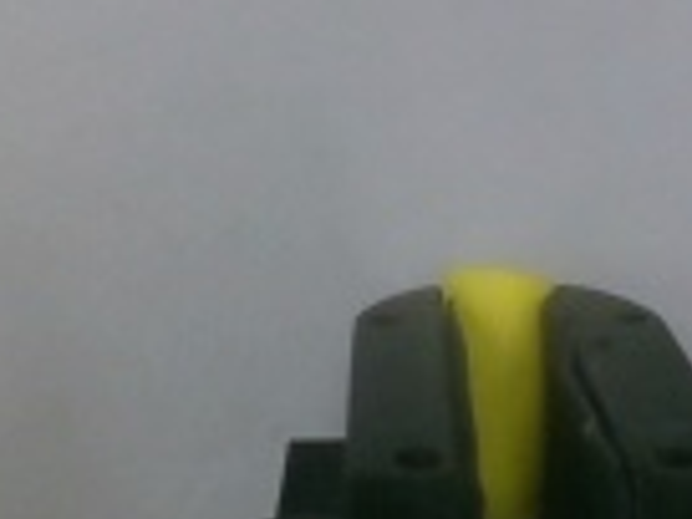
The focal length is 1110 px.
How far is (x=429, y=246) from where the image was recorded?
120mm

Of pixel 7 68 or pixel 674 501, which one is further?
pixel 7 68

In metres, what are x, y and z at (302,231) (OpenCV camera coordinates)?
(-0.005, -0.003, 0.122)

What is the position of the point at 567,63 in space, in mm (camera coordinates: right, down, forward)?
(25, -22, 124)

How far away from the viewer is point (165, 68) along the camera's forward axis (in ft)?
0.426

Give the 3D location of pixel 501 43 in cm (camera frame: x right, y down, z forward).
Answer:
(1.8, -2.4, 12.5)

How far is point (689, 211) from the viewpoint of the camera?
4.61 inches

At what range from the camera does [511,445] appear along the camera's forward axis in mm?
88

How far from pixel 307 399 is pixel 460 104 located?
3.7cm

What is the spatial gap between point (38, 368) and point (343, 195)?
3.8 cm

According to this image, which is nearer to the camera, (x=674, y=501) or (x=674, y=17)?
(x=674, y=501)

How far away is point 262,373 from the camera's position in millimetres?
118

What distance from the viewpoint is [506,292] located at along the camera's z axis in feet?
0.308

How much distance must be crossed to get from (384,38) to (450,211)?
0.88 inches

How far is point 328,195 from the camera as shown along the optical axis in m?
0.123

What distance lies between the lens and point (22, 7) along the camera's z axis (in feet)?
0.441

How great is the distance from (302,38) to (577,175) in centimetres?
3.5

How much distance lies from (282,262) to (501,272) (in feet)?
0.083

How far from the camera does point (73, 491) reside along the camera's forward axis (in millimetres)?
117

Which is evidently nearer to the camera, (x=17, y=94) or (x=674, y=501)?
(x=674, y=501)
